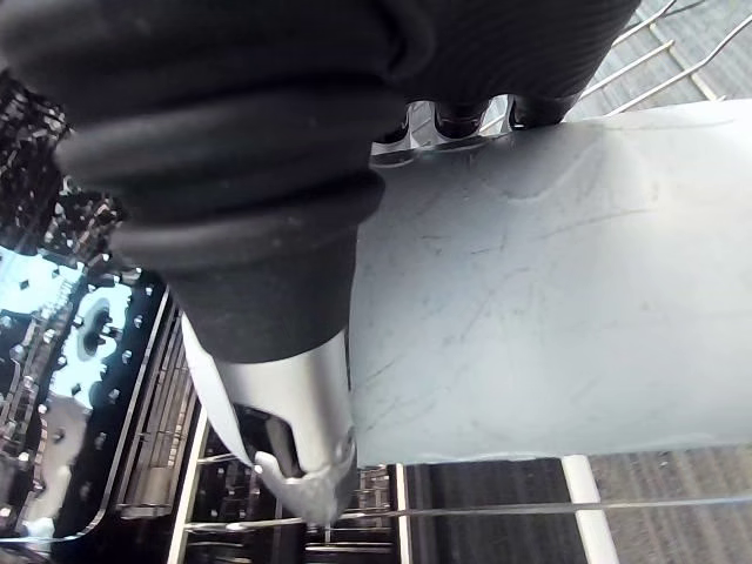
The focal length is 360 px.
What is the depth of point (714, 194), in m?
0.08
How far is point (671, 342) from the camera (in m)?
0.08
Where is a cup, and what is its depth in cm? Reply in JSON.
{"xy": [564, 295], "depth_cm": 8.0}
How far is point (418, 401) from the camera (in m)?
0.08
